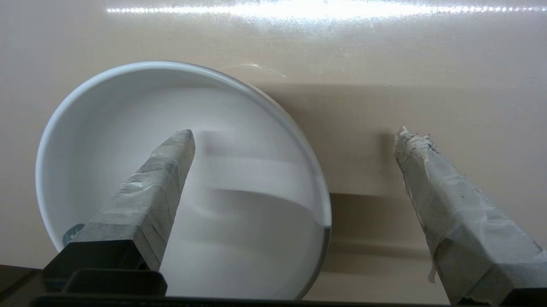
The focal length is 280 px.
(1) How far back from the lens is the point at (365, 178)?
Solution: The point at (365, 178) sits about 153 millimetres away.
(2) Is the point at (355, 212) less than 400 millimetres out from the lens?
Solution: Yes.
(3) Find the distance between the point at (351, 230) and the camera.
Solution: Roughly 166 millimetres.
